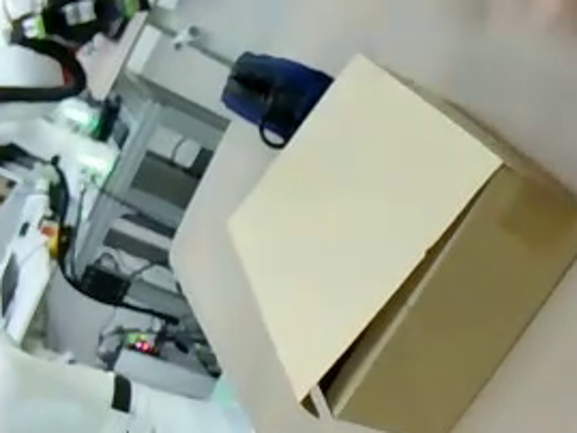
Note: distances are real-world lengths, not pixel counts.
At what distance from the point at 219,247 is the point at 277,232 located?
392 mm

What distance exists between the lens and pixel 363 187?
50.7 centimetres

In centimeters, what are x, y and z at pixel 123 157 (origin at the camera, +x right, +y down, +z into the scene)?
(-49.2, -17.5, 228.3)

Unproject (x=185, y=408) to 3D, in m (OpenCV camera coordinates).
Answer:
(-0.134, 0.244, 0.974)

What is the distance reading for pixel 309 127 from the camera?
62.1cm

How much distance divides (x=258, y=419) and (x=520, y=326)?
1.098 feet

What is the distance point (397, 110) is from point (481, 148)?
0.358 feet

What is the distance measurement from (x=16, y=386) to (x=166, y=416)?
209 millimetres

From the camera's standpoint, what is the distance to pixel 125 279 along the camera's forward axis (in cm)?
253.5

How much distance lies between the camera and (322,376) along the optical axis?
1.451 ft

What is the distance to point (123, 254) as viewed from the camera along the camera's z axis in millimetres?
2652

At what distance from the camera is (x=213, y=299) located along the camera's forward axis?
0.910m

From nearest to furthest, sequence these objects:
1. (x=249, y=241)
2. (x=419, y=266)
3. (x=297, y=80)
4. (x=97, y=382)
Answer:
(x=419, y=266), (x=249, y=241), (x=297, y=80), (x=97, y=382)

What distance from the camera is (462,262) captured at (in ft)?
1.380

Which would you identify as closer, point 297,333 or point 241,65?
point 297,333

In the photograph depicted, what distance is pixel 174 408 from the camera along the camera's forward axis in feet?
3.158

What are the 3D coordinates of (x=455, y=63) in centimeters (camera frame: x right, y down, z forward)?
(14.2, -13.2, 65.0)

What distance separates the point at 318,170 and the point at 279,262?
0.245 ft

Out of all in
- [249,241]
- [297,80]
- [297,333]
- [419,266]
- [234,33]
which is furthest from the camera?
[234,33]

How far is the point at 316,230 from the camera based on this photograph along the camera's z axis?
1.735 ft

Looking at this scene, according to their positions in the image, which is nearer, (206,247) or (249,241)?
(249,241)

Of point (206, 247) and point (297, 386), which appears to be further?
point (206, 247)

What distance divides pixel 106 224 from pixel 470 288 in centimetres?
200.0
